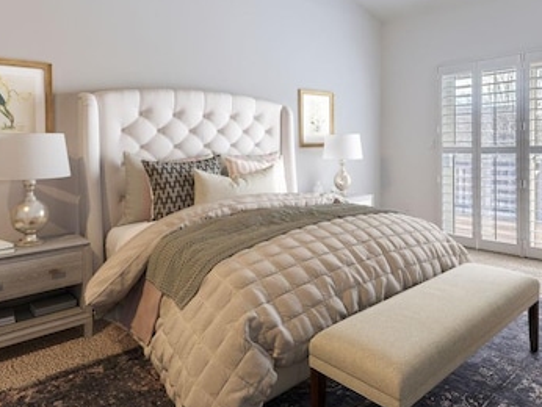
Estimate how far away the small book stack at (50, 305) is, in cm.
266.2
